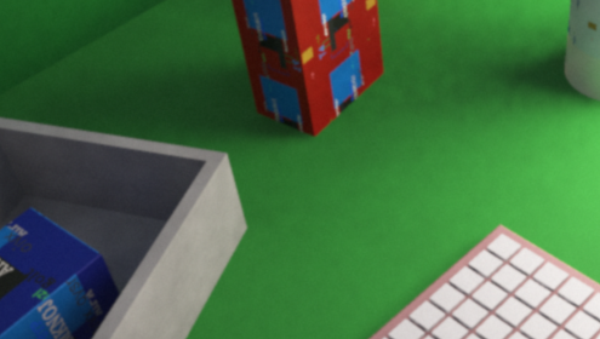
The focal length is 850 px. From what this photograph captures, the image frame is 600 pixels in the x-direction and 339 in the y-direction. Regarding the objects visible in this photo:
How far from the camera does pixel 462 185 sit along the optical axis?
2.078 feet

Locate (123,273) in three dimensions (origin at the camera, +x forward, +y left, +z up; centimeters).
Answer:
(61.4, 12.6, -7.4)

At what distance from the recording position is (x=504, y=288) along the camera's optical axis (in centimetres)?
53.9

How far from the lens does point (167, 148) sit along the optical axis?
0.596m

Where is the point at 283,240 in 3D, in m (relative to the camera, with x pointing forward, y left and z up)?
(0.619, 0.012, -0.052)

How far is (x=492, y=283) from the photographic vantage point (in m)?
0.545

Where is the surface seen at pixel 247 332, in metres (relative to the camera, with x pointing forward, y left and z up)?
(0.563, 0.034, -0.108)

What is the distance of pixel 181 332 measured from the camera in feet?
1.836

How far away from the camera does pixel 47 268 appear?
0.542m

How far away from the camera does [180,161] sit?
59.1 centimetres

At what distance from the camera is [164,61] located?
809mm

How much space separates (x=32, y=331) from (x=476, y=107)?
1.260ft

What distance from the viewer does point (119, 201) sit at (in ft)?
2.137

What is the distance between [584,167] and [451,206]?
0.350ft
